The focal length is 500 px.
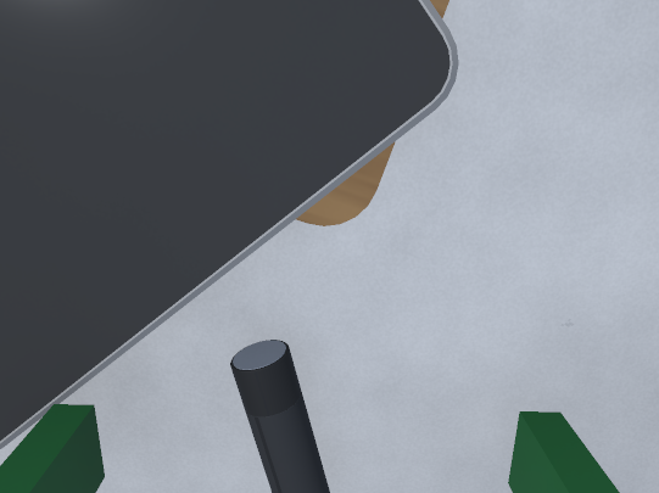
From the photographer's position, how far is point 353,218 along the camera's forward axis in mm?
115

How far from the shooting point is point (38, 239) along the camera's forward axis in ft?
0.352

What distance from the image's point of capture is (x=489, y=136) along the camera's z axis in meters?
0.110

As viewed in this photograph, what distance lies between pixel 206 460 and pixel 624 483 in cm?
11.4

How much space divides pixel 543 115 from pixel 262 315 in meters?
0.078

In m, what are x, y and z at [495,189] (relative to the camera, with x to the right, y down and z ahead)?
(0.037, -0.013, 0.113)

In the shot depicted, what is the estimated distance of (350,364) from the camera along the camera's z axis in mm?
126

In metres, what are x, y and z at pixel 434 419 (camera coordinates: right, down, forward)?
(0.027, 0.045, 0.131)

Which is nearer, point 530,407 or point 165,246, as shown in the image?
point 165,246

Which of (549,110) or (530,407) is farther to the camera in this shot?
(530,407)

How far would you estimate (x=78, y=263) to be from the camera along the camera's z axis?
109 millimetres

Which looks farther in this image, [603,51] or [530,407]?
[530,407]

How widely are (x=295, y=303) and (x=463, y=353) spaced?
0.044 meters

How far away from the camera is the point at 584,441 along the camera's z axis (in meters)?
0.132

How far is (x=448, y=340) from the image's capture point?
0.124m

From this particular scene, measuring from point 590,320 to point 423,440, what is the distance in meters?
0.052

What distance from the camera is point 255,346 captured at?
12.2 cm

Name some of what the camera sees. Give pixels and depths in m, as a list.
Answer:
- battery (284, 437): 0.116 m
- phone (139, 151): 0.102 m
